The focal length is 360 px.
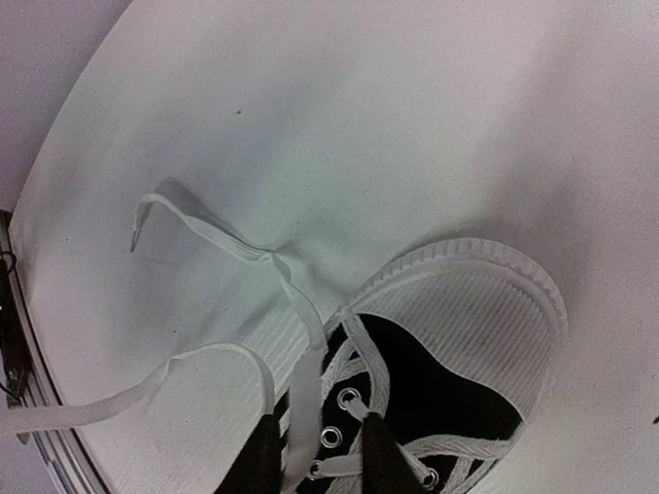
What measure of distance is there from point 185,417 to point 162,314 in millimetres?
71

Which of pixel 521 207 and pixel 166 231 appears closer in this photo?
pixel 521 207

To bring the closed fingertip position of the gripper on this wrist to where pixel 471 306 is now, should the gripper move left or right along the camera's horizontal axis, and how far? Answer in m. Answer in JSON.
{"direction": "right", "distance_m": 0.048}

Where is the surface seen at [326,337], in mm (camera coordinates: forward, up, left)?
(141, -36, -2)

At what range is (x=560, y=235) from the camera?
0.135 meters

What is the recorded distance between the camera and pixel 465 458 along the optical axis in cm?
9.6

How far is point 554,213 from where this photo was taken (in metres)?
0.137

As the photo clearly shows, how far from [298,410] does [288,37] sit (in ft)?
0.749

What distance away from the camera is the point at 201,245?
0.215m

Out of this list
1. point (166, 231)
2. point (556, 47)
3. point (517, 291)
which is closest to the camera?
point (517, 291)

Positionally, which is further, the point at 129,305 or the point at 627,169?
the point at 129,305

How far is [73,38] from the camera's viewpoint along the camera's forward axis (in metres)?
0.344

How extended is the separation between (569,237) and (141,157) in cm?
29.7

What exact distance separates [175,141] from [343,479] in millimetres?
243

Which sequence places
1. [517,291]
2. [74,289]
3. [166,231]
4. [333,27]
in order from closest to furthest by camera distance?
[517,291]
[333,27]
[166,231]
[74,289]

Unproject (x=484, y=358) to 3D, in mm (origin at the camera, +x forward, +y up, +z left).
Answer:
(105, -37, -54)

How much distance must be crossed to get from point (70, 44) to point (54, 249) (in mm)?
288

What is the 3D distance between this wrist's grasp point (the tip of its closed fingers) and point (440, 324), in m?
0.050

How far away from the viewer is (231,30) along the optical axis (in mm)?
245

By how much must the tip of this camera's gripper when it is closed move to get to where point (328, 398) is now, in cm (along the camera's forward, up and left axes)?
(2.7, -0.4, 0.0)

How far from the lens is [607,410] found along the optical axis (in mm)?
112

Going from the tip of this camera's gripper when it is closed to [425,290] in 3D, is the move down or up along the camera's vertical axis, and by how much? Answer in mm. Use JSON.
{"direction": "up", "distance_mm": 36}

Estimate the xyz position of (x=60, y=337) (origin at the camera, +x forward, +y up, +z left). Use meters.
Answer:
(0.283, -0.090, 0.264)

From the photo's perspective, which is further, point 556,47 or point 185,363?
point 185,363

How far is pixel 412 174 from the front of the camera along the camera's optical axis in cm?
16.8

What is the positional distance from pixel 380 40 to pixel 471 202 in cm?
11.4

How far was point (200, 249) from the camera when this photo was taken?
0.215 m
